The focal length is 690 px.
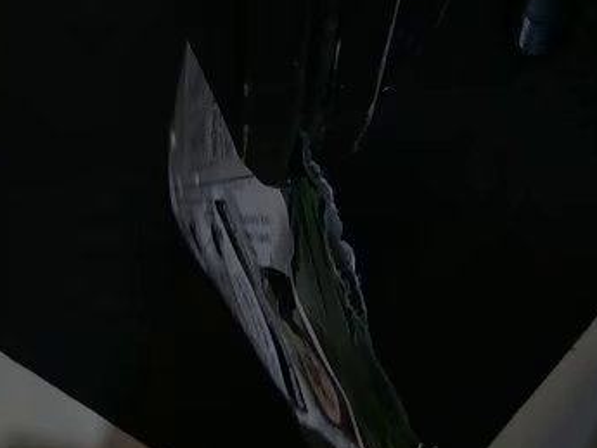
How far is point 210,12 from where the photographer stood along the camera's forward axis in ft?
0.238

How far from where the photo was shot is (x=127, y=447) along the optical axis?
28.90 inches

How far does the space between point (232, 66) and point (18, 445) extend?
0.751 m

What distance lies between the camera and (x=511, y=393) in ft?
2.558

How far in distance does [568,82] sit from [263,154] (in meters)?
0.689

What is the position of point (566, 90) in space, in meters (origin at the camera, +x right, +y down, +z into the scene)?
(0.260, -0.130, 0.714)

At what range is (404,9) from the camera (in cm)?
7.2

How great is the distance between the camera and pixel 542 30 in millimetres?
687

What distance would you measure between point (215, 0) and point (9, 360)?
0.709 meters

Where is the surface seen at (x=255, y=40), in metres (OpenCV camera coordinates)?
(-0.005, -0.019, 0.073)

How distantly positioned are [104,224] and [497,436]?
492 millimetres

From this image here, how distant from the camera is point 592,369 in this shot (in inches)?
30.92

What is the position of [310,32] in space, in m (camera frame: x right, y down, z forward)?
(0.001, -0.020, 0.073)

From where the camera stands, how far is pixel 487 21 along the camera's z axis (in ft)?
2.256

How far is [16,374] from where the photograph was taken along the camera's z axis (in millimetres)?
699

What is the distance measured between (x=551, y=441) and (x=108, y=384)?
49.9 cm

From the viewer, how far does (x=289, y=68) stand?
77 millimetres
